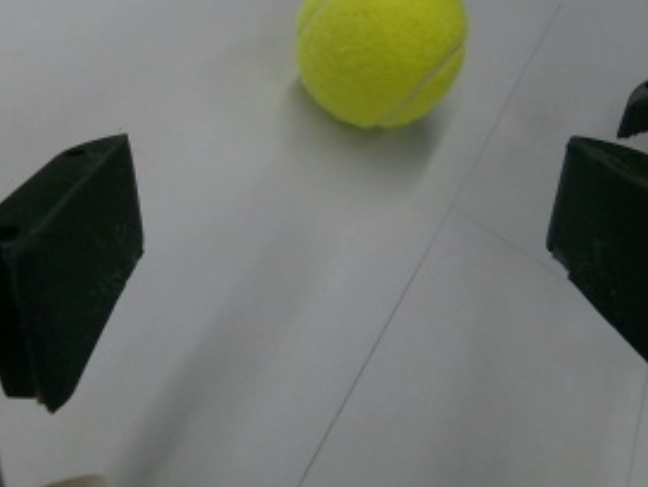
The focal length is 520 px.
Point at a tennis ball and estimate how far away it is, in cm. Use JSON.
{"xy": [380, 24], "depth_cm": 17.3}
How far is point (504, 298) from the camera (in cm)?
19.4
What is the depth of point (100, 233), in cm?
8.5
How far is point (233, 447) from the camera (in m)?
0.146
